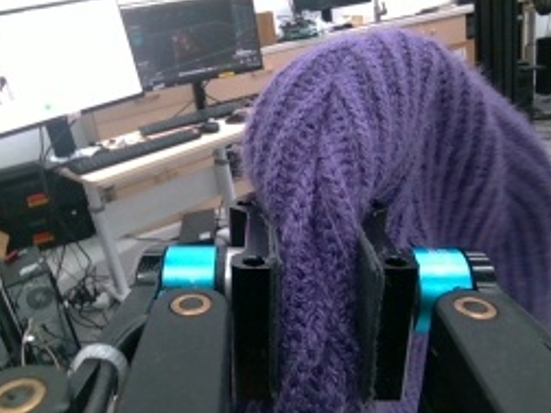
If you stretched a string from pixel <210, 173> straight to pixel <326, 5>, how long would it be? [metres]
1.75 meters
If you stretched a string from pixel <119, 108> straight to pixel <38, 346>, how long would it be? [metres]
1.30 meters
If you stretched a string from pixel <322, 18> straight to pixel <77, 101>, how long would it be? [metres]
2.09 meters
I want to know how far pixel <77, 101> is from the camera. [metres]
1.56 meters
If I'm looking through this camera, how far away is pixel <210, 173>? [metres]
2.03 meters
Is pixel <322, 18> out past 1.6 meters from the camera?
yes
